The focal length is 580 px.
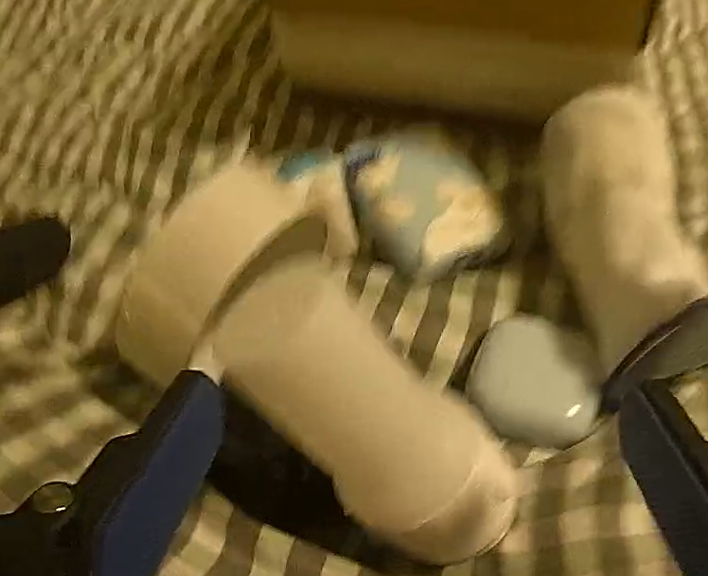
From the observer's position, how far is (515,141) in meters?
0.281

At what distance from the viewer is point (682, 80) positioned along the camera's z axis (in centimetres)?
30.2

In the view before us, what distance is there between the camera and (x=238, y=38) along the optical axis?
372mm

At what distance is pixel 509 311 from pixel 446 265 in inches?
1.26

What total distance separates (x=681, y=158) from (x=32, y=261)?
0.967 feet

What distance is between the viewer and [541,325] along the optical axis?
213 mm

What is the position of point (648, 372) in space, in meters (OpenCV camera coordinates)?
(0.101, 0.032, 0.184)

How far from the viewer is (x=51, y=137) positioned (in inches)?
12.95

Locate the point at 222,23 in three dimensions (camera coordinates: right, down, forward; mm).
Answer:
(-98, -185, 379)

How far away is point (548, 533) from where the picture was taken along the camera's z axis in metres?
0.148

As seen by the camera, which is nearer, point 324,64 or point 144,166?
point 324,64

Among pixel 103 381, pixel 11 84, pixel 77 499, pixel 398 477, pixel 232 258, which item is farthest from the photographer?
pixel 11 84

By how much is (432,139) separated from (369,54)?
51 millimetres

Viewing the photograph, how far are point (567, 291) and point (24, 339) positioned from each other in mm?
227

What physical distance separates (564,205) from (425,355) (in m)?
0.081

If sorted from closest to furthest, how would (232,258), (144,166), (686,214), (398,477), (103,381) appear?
(398,477), (232,258), (103,381), (686,214), (144,166)

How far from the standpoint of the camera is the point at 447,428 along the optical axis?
13.8 centimetres

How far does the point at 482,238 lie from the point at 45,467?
185mm

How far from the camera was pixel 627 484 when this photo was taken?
14.9 centimetres

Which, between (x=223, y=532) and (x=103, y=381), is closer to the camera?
(x=223, y=532)

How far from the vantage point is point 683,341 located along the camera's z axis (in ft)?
0.564

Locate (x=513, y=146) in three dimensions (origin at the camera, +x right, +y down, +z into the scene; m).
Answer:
(0.080, -0.071, 0.282)
